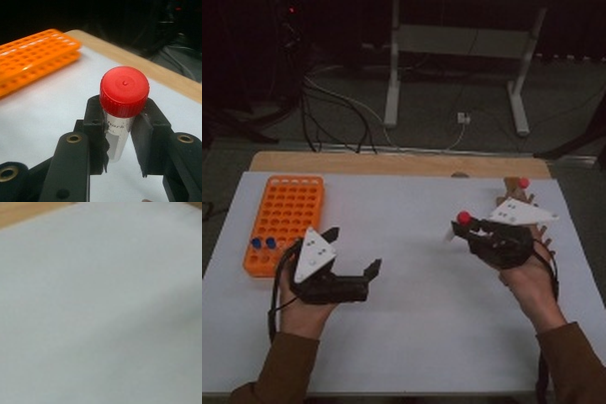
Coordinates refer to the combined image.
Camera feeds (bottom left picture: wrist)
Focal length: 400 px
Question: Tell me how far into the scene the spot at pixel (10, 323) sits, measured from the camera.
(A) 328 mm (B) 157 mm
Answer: A

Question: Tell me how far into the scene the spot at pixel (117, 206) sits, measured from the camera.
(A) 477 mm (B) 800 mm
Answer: A

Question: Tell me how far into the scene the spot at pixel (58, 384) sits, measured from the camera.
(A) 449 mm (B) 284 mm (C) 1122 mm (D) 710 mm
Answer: B

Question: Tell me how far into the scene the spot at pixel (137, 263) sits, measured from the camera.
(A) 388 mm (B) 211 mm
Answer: A

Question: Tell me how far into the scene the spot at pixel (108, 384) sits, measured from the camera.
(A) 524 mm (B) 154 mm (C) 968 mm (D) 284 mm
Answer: D

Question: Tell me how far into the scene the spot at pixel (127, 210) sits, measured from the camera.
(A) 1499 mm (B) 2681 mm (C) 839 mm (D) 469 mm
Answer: D

